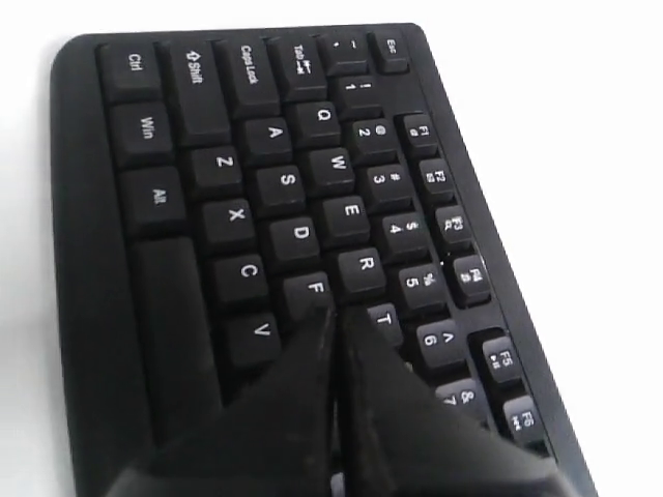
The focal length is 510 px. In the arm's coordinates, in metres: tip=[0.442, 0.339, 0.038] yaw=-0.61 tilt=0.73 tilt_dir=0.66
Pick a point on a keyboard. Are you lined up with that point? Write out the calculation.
Keyboard: at (252, 176)
Where the gripper would land if lowered straight down: (304, 377)
Error right in the picture ≈ -0.020 m
Error up in the picture ≈ 0.063 m
Picture right, in the arm's axes = (cos(yaw), sin(yaw)) = (cos(-0.61), sin(-0.61)) = (0.820, -0.573)
Picture up, in the arm's axes = (-sin(yaw), cos(yaw)) = (0.573, 0.820)
Move = error right × picture right + error up × picture up = -0.020 × (0.820, -0.573) + 0.063 × (0.573, 0.820) = (0.020, 0.063) m
Goal = tip + move = (0.442, 0.339) + (0.020, 0.063) = (0.462, 0.402) m
Distance to move = √(0.020² + 0.063²) = 0.066 m
Lined up (within 0.02 m)? 0.066 ≥ 0.02, so no
